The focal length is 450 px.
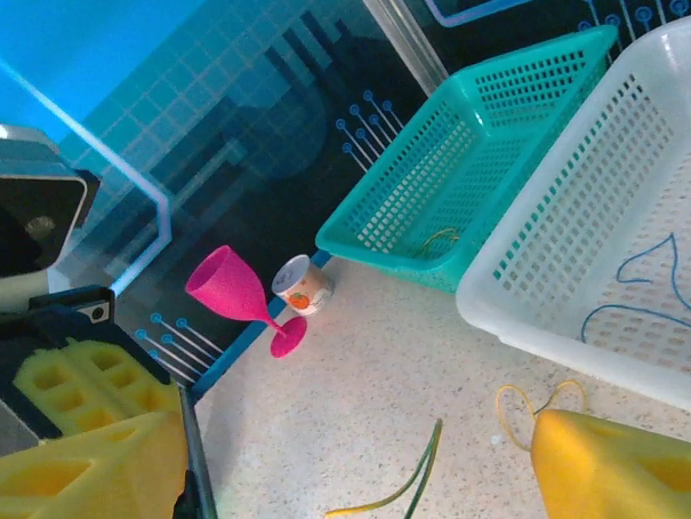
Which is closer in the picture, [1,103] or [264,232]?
[1,103]

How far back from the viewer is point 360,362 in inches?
21.28

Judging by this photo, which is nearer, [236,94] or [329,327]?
[329,327]

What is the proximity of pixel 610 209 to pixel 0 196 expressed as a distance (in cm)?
43.6

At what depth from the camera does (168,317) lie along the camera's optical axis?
766mm

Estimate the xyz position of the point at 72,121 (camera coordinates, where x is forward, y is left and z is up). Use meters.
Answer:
(0.643, 0.391, 0.197)

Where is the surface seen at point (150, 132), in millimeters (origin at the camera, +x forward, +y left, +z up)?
(686, 298, 195)

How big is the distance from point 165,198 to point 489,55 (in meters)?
0.56

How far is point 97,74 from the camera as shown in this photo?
642 millimetres

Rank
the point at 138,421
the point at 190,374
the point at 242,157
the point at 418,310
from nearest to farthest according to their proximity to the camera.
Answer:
1. the point at 138,421
2. the point at 418,310
3. the point at 242,157
4. the point at 190,374

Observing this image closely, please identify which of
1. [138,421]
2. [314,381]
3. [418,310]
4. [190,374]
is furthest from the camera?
[190,374]

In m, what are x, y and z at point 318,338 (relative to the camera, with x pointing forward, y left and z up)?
(0.632, 0.039, -0.112)

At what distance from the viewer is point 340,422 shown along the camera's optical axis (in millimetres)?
494

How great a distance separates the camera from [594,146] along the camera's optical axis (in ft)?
1.30

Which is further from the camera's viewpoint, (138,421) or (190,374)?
(190,374)

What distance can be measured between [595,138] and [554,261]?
119 mm

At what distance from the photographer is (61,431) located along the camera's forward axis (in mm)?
131

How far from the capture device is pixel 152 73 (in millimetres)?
668

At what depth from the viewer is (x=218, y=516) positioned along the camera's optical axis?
20.40 inches

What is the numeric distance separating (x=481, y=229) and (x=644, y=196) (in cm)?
16.3

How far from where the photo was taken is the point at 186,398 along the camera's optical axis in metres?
0.77

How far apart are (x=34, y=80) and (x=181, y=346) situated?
45.5cm

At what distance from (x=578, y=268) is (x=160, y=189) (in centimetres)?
60.5
